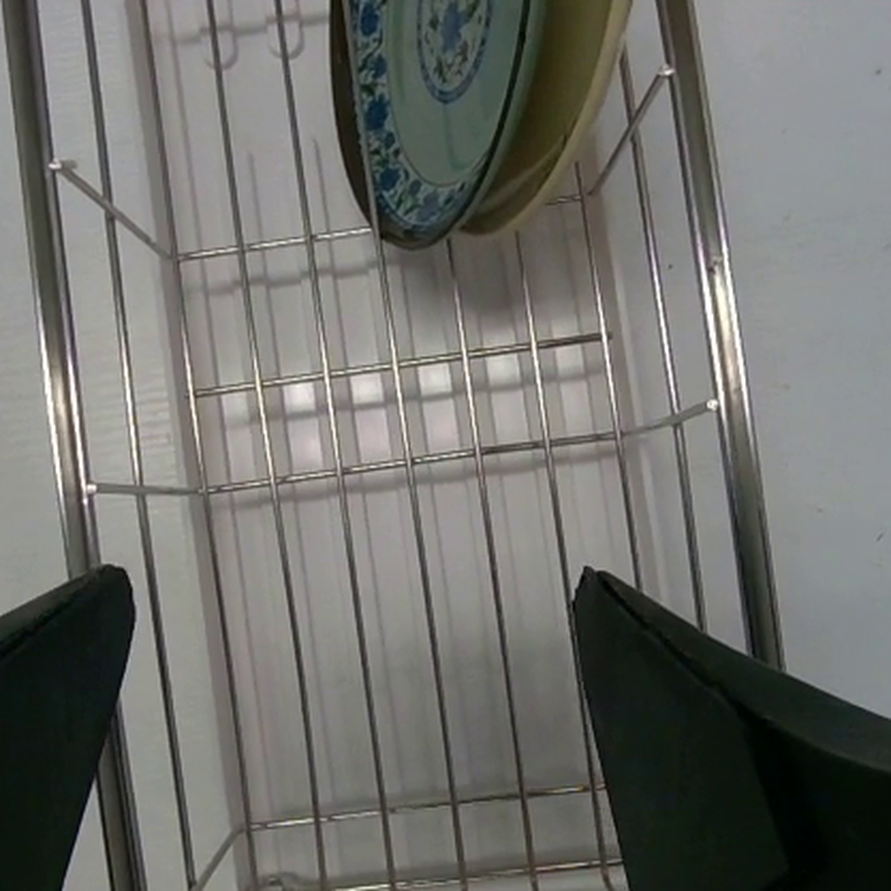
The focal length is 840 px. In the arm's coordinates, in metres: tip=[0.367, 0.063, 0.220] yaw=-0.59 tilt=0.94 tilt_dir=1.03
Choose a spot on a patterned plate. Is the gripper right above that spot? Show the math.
Patterned plate: at (441, 90)
Where the gripper would land: (407, 561)
Offset right in the image ≈ 0.014 m
Offset up in the image ≈ 0.156 m
Image right, in the arm's axes = (cos(yaw), sin(yaw)) = (cos(-0.59), sin(-0.59)) = (0.831, -0.556)
Image up, in the arm's axes = (-sin(yaw), cos(yaw)) = (0.556, 0.831)
Move = offset right × image right + offset up × image up = 0.014 × (0.831, -0.556) + 0.156 × (0.556, 0.831) = (0.098, 0.122) m
Goal = tip + move = (0.367, 0.063) + (0.098, 0.122) = (0.465, 0.185) m
Length of the move = √(0.098² + 0.122²) = 0.156 m
Lined up (within 0.02 m)? 0.156 ≥ 0.02, so no
